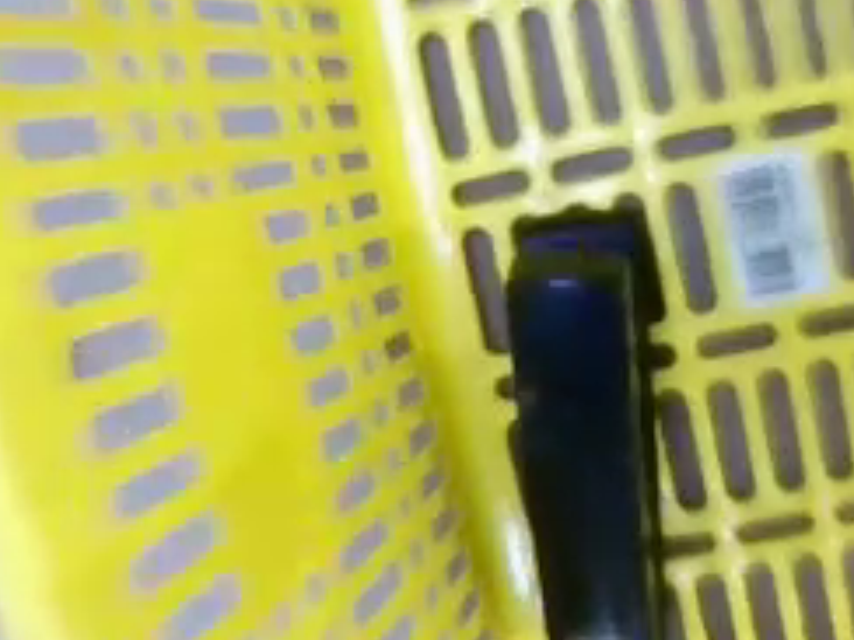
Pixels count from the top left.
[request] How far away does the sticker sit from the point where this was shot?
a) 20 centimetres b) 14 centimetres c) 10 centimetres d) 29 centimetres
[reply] d)
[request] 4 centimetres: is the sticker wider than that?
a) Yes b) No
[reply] b)
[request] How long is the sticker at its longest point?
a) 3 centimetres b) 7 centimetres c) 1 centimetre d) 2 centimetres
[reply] a)
